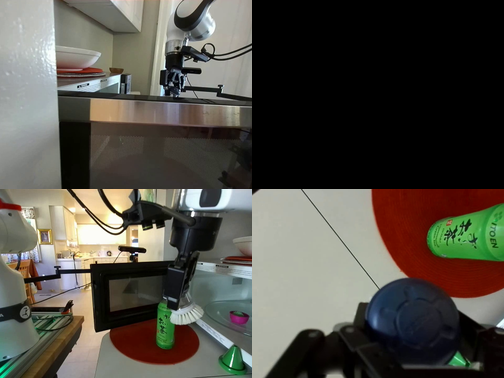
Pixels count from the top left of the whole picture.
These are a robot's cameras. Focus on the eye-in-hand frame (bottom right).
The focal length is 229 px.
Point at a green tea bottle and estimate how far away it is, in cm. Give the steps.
Pixel: (476, 235)
Endpoints: (495, 205), (495, 261)
Size in the image = 261 - 205 = 56 px
Actual size: about 6.2 cm
Depth = focal length * actual size / size in the image = 229 * 6.2 / 56 = 25.4 cm
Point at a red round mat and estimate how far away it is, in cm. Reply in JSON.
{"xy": [400, 217], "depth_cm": 38.2}
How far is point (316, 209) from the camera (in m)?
0.361
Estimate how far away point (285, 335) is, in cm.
38.2
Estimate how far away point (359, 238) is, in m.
0.378
